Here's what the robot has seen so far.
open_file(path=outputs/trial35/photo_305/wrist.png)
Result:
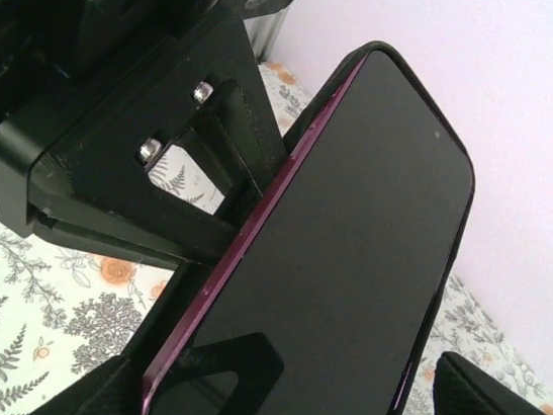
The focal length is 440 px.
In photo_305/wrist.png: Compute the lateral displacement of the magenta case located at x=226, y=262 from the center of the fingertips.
0.014 m to the left.
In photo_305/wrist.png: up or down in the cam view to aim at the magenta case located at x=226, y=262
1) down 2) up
2
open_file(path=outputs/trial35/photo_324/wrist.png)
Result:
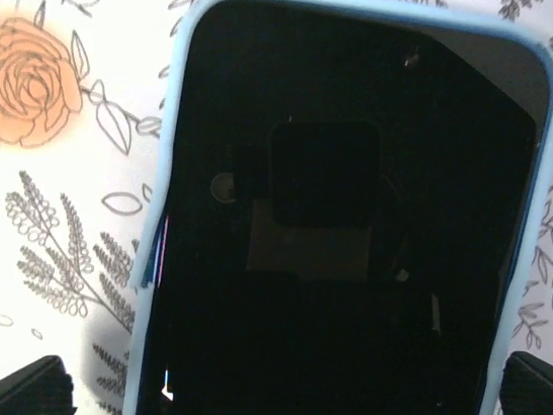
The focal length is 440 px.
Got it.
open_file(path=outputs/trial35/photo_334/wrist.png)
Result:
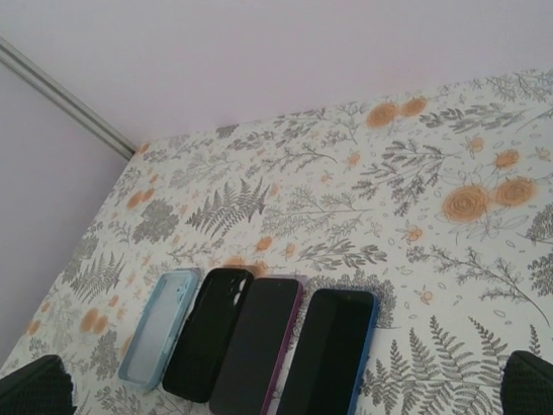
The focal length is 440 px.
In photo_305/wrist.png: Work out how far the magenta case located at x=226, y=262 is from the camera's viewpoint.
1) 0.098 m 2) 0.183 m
1
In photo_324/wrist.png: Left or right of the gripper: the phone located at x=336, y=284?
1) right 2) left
1
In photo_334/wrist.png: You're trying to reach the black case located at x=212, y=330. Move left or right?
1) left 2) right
1
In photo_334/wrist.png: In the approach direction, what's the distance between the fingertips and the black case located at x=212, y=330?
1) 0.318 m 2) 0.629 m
1
